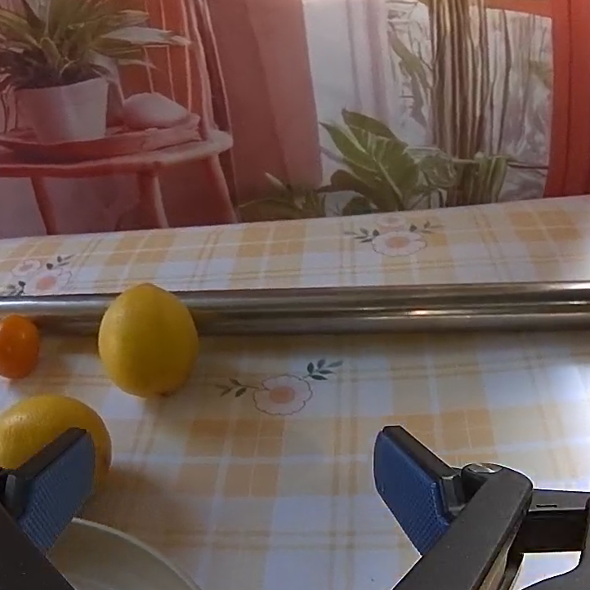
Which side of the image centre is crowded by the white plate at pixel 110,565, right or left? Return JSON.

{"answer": "left"}

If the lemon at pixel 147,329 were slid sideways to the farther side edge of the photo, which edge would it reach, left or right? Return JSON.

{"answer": "right"}

